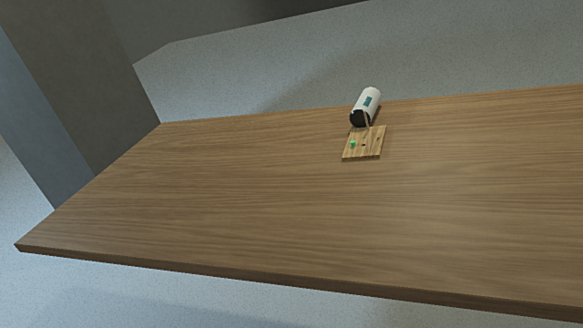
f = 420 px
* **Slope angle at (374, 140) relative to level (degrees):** 1
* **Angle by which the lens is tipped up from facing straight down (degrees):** 61
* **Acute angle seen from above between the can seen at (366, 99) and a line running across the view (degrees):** 67
